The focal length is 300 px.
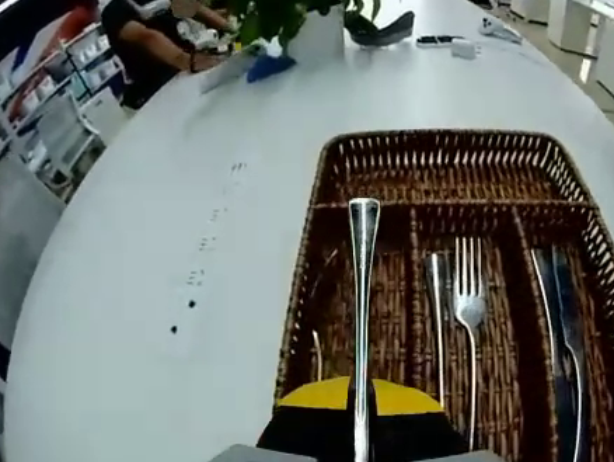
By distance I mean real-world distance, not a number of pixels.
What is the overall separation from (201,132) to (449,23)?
28.61 inches

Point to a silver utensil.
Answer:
(362, 294)

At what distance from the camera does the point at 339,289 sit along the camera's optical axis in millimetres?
234

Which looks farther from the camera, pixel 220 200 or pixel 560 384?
pixel 220 200

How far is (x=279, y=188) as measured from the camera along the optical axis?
13.07 inches

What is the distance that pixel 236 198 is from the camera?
0.339 meters

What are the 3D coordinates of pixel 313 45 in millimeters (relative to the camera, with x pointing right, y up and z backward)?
(-4, 396, -546)

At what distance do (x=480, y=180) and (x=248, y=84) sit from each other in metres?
0.503

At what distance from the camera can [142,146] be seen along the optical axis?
536 millimetres

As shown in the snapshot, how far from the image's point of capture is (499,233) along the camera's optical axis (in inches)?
8.42

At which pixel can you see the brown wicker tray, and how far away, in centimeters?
[461,146], 26.6 centimeters

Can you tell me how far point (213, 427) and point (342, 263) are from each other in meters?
0.180

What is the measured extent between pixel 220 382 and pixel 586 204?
1.127ft

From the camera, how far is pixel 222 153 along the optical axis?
1.333 ft

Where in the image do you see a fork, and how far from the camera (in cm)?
(467,299), 19.5 cm

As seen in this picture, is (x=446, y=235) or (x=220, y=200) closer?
(x=446, y=235)

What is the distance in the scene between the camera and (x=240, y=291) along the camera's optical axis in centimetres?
26.5

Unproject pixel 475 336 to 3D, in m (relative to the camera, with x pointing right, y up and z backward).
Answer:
(0.120, -0.078, -0.179)

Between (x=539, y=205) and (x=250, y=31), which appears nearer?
(x=539, y=205)

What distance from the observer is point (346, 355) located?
0.201m
